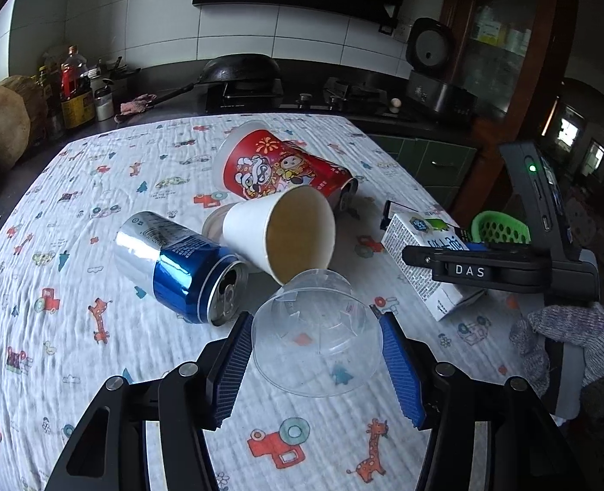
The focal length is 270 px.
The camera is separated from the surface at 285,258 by 19.4 cm.
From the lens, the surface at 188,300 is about 16.9 cm away.
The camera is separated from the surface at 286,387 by 13.0 cm.
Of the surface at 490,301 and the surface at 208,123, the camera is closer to the surface at 490,301.
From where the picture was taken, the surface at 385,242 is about 28.1 cm away.
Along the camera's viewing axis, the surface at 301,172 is 24.2 cm out.
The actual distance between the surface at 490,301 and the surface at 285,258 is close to 25.2 cm.
